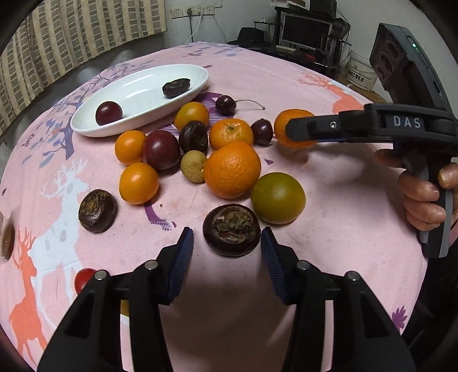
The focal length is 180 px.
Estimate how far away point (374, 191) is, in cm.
14.0
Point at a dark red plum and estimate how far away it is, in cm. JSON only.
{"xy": [109, 113], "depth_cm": 18.5}
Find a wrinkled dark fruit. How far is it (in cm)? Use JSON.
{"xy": [176, 87], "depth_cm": 23.5}
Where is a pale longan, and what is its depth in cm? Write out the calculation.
Position in the image: (193, 166)
Opposite edges: (191, 181), (195, 150)
Size in pixels = √((195 − 191)² + (181 − 150)²) = 31 px
Actual size ≈ 2.7 cm
Depth = focal length × actual size / size in pixels = 180 × 2.7 / 31 = 15.7 cm
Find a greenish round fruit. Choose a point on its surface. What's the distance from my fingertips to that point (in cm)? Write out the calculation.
Where the fingertips would meet: pixel (226, 234), depth ≈ 13.1 cm
Greenish round fruit: pixel (278, 198), depth ≈ 11.1 cm
Ahead = object depth − fingertip depth = 11.1 − 13.1 = -2.0 cm
Right of the fingertips ≈ 3.4 cm
Down from the fingertips ≈ -2.8 cm
Total distance = √(ahead² + right² + down²) = √((-2.0)² + 3.4² + (-2.8)²) = 4.8 cm
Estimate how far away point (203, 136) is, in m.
0.16
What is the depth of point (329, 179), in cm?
15.3
